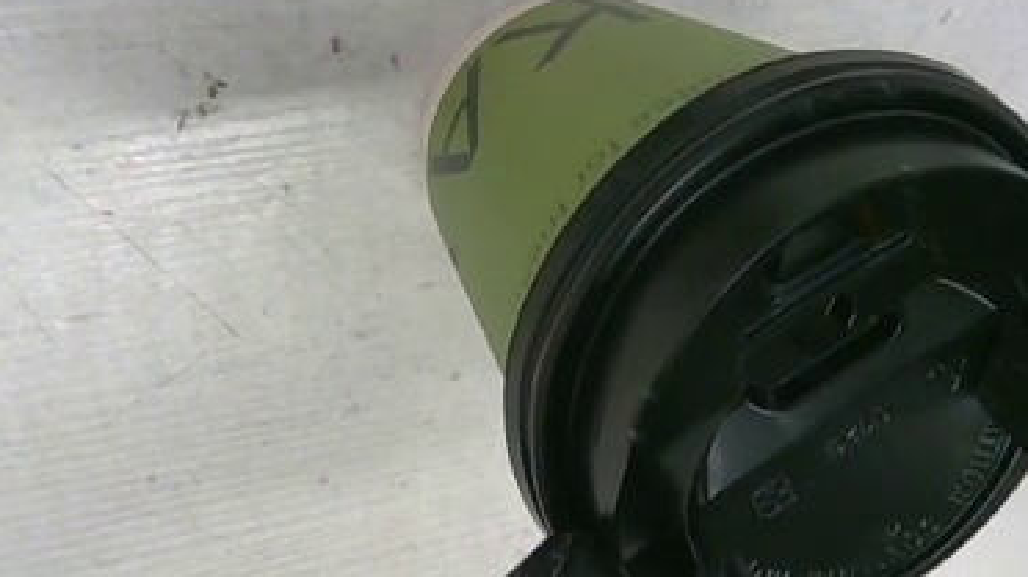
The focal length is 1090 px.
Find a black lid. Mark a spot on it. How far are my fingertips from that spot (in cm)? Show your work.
Where the fingertips would meet: pixel (640, 562), depth ≈ 14.9 cm
Black lid: pixel (758, 321), depth ≈ 13.0 cm
Forward = object depth - fingertip depth = 13.0 - 14.9 = -1.9 cm
Right of the fingertips ≈ 1.5 cm
Down from the fingertips ≈ -3.1 cm
Distance = √(forward² + right² + down²) = √((-1.9)² + 1.5² + (-3.1)²) = 3.9 cm
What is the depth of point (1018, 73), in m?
0.28
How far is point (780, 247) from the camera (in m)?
0.12
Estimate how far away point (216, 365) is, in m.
0.23
